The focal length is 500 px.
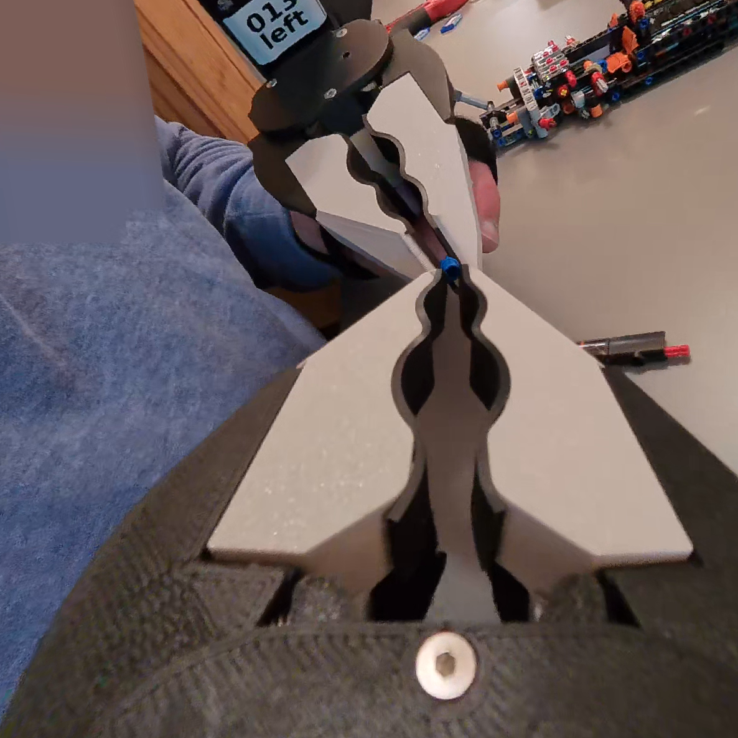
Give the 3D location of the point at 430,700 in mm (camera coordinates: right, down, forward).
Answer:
(7, 31, 50)

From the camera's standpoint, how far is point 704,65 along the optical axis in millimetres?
291

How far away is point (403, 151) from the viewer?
179mm

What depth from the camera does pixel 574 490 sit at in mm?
70

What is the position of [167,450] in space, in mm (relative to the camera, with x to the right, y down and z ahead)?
(-75, 29, 217)

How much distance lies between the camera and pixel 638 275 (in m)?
0.233

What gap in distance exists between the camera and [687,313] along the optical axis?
205 mm

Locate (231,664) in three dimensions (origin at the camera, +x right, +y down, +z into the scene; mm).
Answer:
(-12, 28, 56)

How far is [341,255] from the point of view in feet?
1.051

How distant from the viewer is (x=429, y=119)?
18.0 cm

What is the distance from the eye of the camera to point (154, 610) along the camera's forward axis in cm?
6.5

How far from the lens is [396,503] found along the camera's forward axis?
72 millimetres
